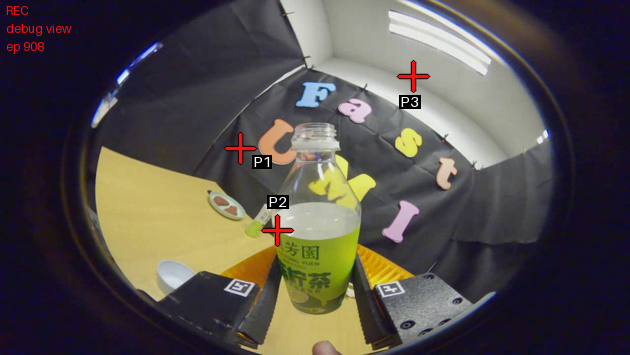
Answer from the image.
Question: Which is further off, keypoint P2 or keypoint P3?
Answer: Keypoint P3.

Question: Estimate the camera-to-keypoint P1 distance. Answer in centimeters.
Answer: 92.7 centimetres.

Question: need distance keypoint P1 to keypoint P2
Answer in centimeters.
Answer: 100.0 centimetres.

